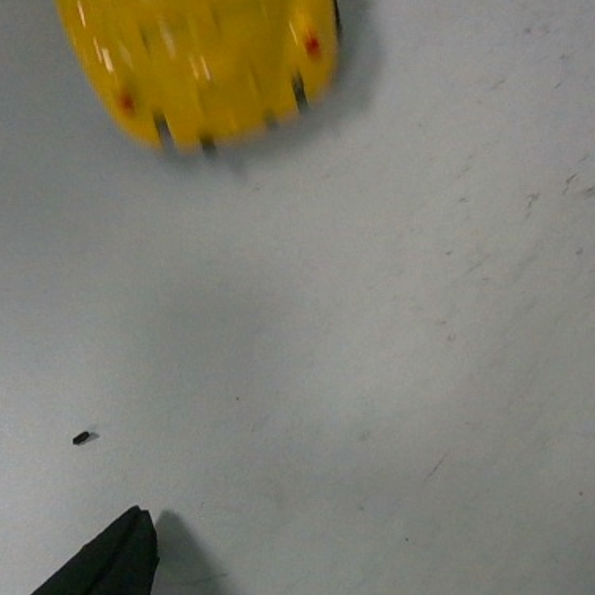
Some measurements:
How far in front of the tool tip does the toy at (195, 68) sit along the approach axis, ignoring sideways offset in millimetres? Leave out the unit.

38

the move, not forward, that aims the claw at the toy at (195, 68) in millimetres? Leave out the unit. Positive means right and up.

[-30, 62]

